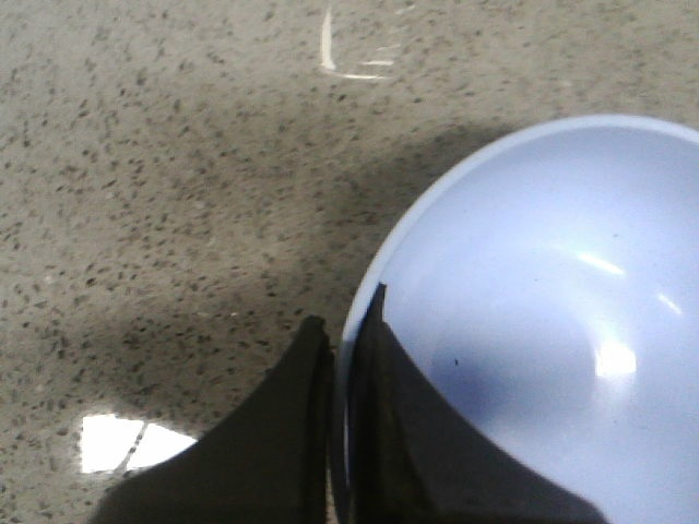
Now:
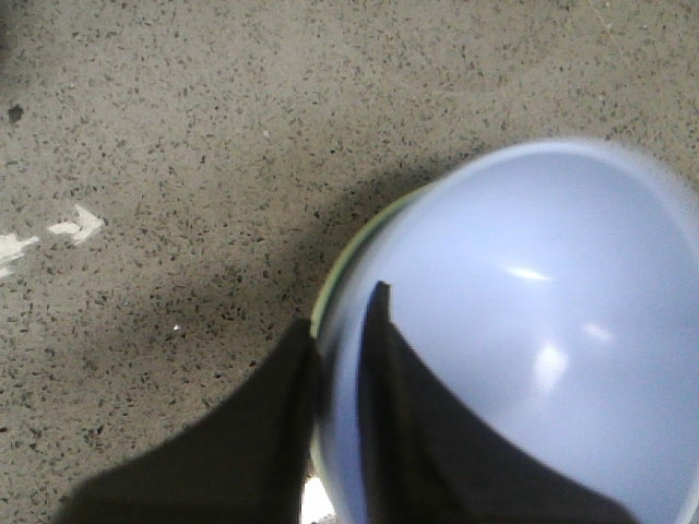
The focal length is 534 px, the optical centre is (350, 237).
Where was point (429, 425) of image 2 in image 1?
on the gripper
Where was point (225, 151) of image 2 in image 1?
out of view
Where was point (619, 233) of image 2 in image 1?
out of view
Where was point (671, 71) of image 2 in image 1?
out of view
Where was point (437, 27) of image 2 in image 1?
out of view
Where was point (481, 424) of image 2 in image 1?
on the gripper
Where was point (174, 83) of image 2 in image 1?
out of view
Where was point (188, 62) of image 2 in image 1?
out of view
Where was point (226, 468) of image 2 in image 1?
on the gripper
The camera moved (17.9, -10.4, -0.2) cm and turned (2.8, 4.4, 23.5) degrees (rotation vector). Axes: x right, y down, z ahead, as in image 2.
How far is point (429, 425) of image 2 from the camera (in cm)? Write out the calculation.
Match in image 1: it moves with the camera, so can't triangulate
Estimated depth ≈ 7.8 cm
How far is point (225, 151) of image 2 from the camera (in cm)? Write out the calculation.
Match in image 1: out of view, so can't triangulate
Estimated depth ≈ 22.7 cm
